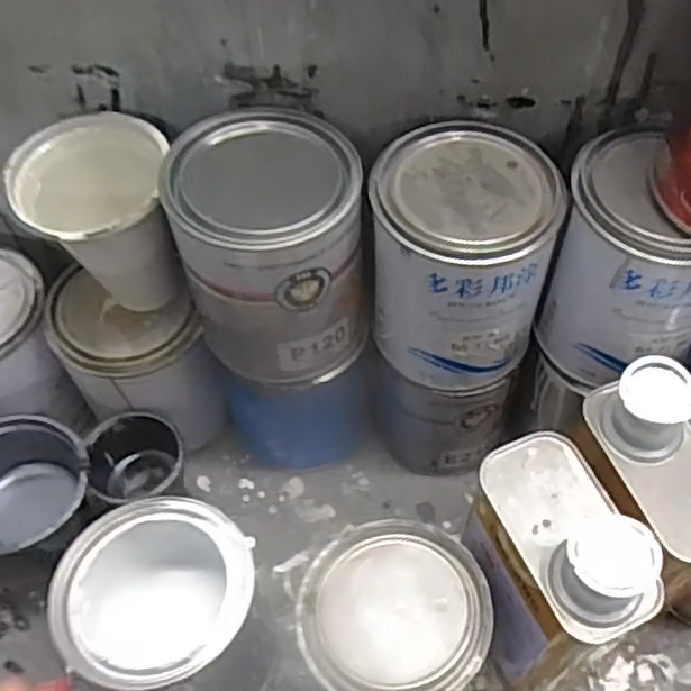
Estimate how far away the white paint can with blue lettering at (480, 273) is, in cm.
48.5
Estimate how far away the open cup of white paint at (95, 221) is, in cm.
49.1
